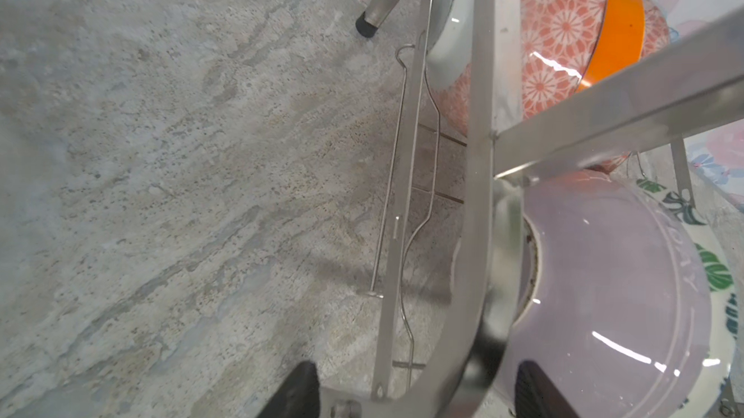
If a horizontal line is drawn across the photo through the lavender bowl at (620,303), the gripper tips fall below it.
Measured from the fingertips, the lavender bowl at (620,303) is 83 millimeters away.
